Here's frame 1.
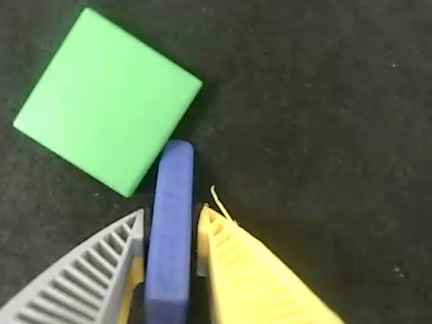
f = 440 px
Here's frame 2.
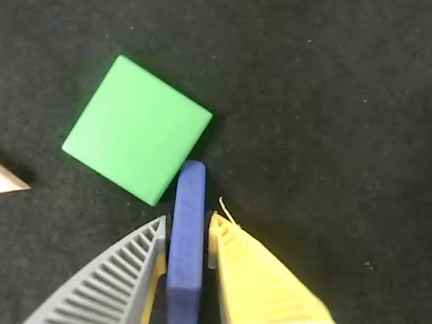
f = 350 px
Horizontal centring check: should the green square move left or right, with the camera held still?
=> Right.
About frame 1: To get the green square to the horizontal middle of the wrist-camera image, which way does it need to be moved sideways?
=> Right.
